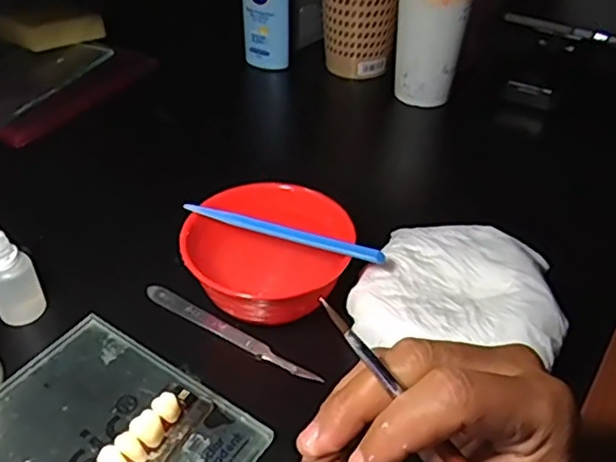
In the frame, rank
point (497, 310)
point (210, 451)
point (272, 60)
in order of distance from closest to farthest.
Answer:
point (210, 451), point (497, 310), point (272, 60)

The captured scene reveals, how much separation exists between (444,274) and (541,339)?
7.0 cm

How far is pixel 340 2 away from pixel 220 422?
445 millimetres

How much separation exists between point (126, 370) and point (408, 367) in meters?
0.210

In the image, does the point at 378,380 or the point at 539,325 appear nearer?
the point at 378,380

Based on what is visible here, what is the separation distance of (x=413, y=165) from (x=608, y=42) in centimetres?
22.1

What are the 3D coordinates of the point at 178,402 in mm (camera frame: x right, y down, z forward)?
(-46, 60, 217)

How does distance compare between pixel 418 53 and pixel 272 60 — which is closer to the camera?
pixel 418 53

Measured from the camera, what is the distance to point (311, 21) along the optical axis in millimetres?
719

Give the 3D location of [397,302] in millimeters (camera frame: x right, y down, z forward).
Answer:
(54, 43, 385)

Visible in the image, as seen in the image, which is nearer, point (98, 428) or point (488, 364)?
point (488, 364)

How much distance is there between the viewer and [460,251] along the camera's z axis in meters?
0.413

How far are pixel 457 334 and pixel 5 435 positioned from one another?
10.22 inches

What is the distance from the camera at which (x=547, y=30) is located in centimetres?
65.5

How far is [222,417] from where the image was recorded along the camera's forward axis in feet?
1.161

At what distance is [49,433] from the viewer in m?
0.343

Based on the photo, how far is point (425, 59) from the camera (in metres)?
0.607

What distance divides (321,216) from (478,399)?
0.234m

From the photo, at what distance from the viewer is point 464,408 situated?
21.0 cm

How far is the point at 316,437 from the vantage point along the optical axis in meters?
0.233

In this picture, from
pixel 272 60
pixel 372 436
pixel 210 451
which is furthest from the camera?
pixel 272 60

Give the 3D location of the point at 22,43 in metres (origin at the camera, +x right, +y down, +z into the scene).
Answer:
(-0.320, -0.211, 0.689)

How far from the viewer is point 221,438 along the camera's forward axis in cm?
34.4
